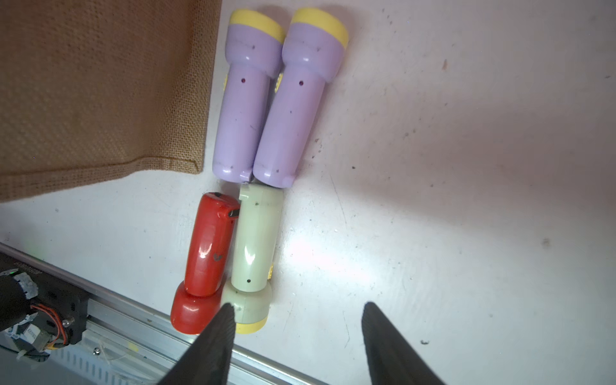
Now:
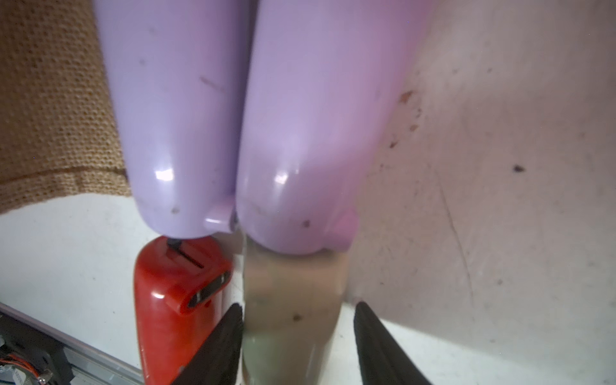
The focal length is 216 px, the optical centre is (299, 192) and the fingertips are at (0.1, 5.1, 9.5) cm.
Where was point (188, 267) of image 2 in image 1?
[225, 201]
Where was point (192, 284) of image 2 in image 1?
[230, 206]
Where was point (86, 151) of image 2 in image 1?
[178, 150]
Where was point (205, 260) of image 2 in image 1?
[231, 202]
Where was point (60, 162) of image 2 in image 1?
[165, 153]
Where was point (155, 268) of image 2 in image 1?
[213, 199]
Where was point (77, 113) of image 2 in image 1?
[180, 133]
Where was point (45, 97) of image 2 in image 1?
[171, 125]
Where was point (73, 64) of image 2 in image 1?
[185, 113]
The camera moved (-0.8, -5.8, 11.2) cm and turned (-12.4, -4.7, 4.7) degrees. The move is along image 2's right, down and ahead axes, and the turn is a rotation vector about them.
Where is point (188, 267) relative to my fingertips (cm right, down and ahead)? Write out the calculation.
In image 1: (225, 201)
Lens distortion: small
Corrected for the turn = (225, 201) rotated by (12.4, 4.7, -4.7) degrees = (243, 160)
Disparity in y = 160 - 267 = -107 px
Pixels from centre = 160 - 192 = -32 px
Depth = (focal length * move down - pixels from centre * move ahead) / disparity = (216 * (-5.8) - (-32) * 11.2) / (-107) = (-1252.8 - (-358.4)) / (-107) = -894.4 / (-107) = 8.4 cm
Right of the camera ~ -4.3 cm
Down from the camera ~ 2.7 cm
Offset = (right, down, depth) - fingertips = (-4.3, 2.7, 8.4) - (0.1, 5.1, 9.5) = (-4.4, -2.4, -1.1) cm
Is that point where the fingertips would close? no
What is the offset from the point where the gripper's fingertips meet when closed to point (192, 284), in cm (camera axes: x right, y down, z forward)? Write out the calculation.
In image 1: (230, 206)
Lens distortion: small
Corrected for the turn = (230, 206) rotated by (12.4, 4.7, -4.7) degrees = (248, 164)
Disparity in y = 164 - 284 = -120 px
Pixels from centre = 164 - 192 = -28 px
Depth = (focal length * move down - pixels from centre * move ahead) / disparity = (216 * (-5.8) - (-28) * 11.2) / (-120) = (-1252.8 - (-313.6)) / (-120) = -939.2 / (-120) = 7.8 cm
Right of the camera ~ -3.9 cm
Down from the camera ~ 3.1 cm
Offset = (right, down, depth) - fingertips = (-3.9, 3.1, 7.8) - (0.1, 5.1, 9.5) = (-4.0, -2.0, -1.7) cm
Is that point where the fingertips would close? no
